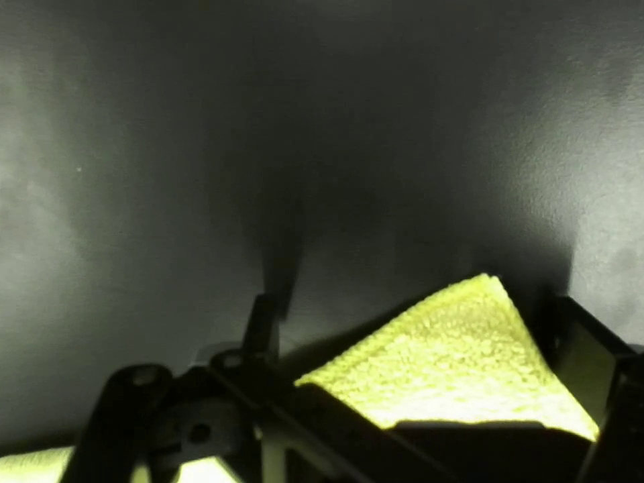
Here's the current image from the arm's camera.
the towel @ x=445, y=361–pixel x=446, y=396 distance - 12 mm.
pixel x=356, y=128 observed depth - 151 mm.
pixel x=222, y=400 to pixel x=304, y=74 straight line - 95 mm.
pixel x=290, y=449 distance from viewpoint - 91 mm.
